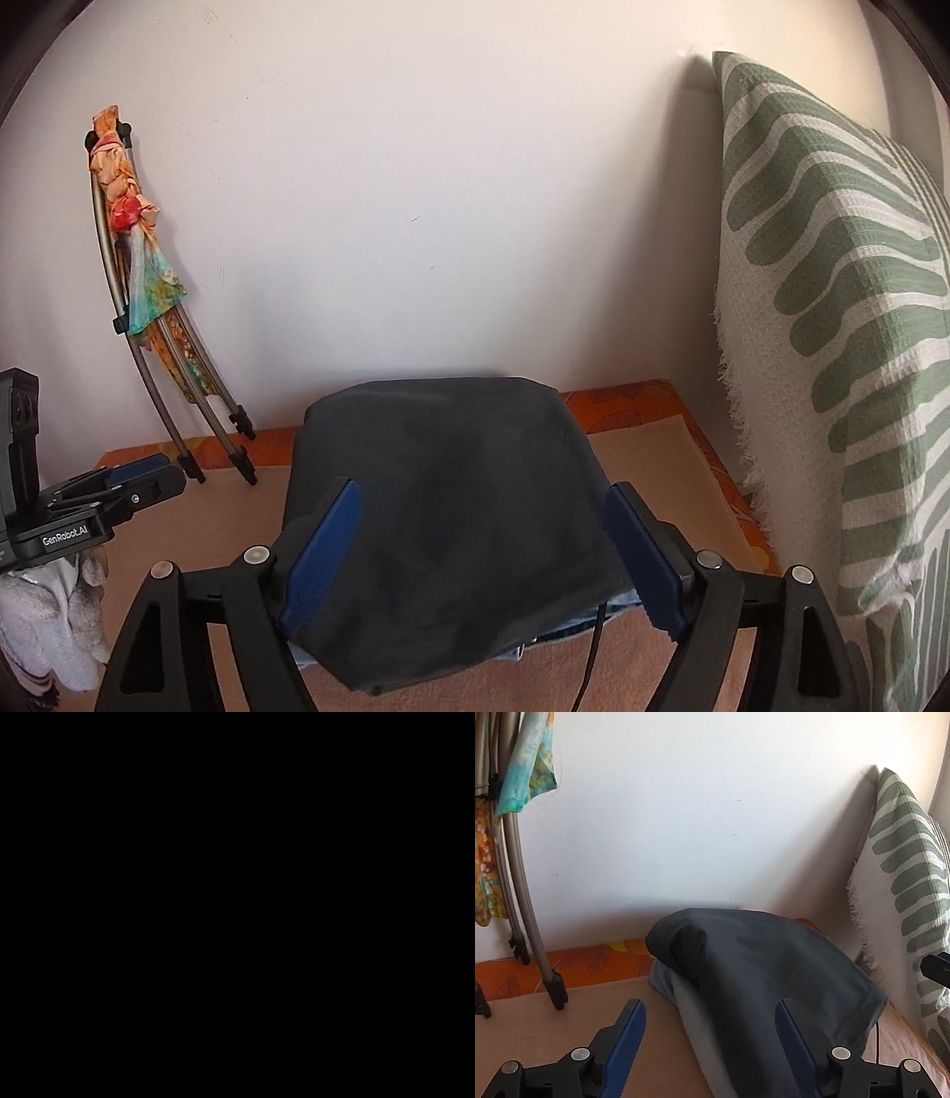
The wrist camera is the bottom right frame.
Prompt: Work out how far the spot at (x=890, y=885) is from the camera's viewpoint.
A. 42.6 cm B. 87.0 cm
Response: A. 42.6 cm

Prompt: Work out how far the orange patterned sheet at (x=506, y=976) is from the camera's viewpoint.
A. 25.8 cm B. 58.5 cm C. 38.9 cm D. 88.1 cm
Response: A. 25.8 cm

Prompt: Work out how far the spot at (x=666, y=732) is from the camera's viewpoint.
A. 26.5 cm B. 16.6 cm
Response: A. 26.5 cm

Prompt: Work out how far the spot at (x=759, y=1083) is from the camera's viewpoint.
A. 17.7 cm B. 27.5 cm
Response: A. 17.7 cm

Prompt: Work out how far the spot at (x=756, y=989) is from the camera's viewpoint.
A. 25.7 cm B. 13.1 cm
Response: A. 25.7 cm

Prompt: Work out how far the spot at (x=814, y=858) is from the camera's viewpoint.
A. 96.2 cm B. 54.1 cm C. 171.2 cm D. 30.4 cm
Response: B. 54.1 cm

